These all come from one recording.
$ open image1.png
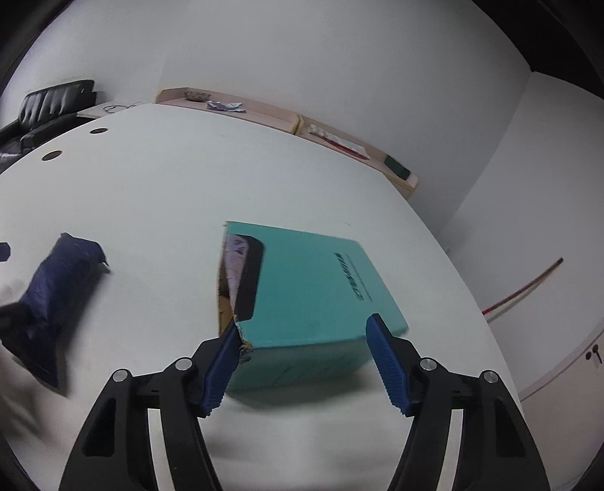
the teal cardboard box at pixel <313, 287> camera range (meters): 0.11
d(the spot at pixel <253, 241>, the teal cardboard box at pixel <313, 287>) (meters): 0.04
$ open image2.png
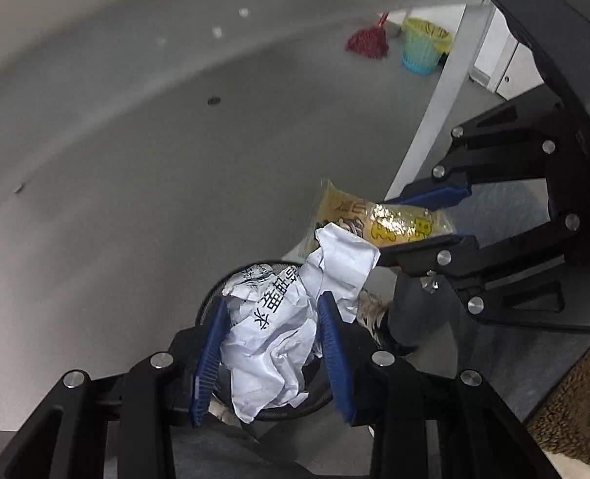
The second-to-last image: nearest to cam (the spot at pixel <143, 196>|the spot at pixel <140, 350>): spot at pixel <140, 350>
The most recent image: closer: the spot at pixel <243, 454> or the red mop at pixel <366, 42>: spot at pixel <243, 454>
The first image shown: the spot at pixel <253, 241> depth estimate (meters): 0.12
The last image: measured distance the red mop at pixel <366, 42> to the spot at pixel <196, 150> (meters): 1.14
